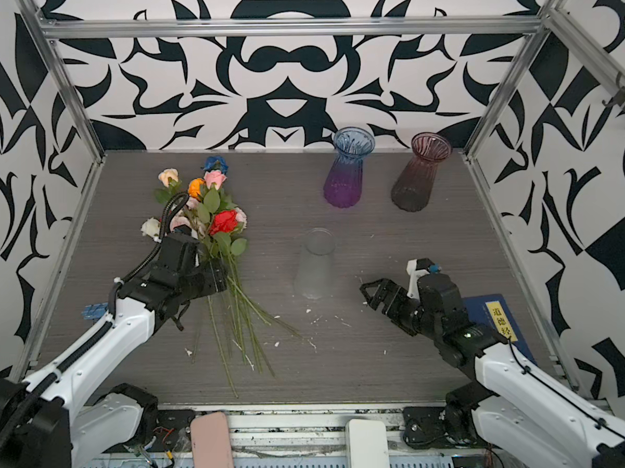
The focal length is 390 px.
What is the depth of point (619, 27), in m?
0.76
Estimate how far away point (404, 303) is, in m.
0.77
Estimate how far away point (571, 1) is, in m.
0.90
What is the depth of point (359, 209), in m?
1.10
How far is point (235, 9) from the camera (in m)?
0.95
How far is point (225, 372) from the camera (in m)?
0.82
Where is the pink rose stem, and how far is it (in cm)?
(213, 179), 104.1 cm
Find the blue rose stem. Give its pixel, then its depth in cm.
(213, 163), 110.8 cm
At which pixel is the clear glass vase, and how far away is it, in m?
(314, 280), 0.954 m
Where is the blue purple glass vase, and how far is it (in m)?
(344, 177), 1.105 m
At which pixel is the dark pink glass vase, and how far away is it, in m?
(412, 189), 1.050 m
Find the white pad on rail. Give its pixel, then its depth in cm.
(367, 444), 69.1 cm
